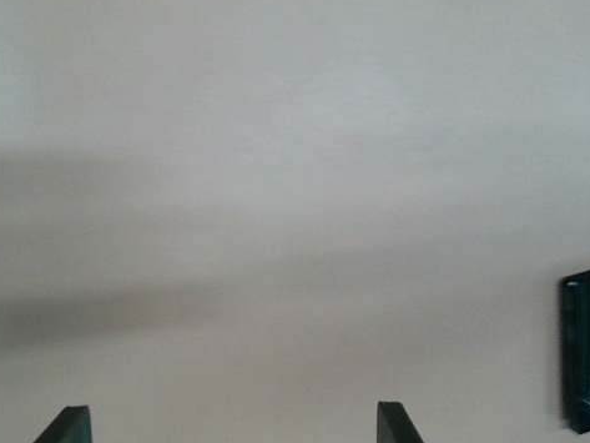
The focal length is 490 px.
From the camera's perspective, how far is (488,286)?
0.418 m

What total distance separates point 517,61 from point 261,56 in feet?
0.680

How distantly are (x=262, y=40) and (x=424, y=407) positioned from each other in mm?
326

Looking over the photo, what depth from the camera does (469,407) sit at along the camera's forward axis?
17.13 inches

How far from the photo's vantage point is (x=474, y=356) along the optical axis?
427 millimetres

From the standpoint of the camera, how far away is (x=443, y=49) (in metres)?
0.370

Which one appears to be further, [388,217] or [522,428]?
[522,428]

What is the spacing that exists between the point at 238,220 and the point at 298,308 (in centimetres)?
8.4

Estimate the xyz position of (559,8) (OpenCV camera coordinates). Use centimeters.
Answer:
(20.8, -16.9, 39.5)

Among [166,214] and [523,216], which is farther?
[523,216]

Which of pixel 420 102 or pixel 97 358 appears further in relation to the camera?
pixel 420 102

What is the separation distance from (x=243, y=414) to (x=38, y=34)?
30.0 centimetres

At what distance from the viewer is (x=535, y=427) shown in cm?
46.4

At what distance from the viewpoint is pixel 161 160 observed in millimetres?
320

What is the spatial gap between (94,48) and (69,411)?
0.236 metres

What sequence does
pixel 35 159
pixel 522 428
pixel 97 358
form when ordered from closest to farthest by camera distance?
1. pixel 35 159
2. pixel 97 358
3. pixel 522 428

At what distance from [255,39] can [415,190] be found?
0.165 m

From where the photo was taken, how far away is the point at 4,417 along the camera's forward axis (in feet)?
1.032

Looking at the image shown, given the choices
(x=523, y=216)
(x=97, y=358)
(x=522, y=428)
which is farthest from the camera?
(x=522, y=428)

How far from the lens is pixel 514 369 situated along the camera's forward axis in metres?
0.443

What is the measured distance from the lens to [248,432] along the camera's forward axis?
372 millimetres

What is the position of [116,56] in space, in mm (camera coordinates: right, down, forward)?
(-113, -104, 301)

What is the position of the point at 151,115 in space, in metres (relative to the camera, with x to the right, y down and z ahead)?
(-0.094, -0.070, 0.313)
